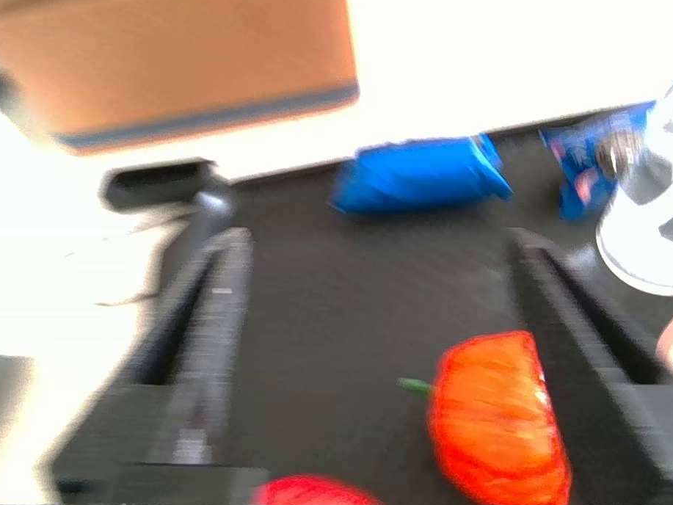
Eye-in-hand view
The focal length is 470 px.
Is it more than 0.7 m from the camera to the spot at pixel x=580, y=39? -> No.
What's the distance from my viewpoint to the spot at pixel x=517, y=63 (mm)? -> I'd say 428 mm.
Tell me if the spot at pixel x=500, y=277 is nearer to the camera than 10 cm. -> No.
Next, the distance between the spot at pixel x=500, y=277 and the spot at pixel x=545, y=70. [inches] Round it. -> I'd say 8 in.
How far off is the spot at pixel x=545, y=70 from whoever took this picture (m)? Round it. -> The camera is 0.42 m from the spot at pixel x=545, y=70.
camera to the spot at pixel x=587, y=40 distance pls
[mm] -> Approximately 425 mm.
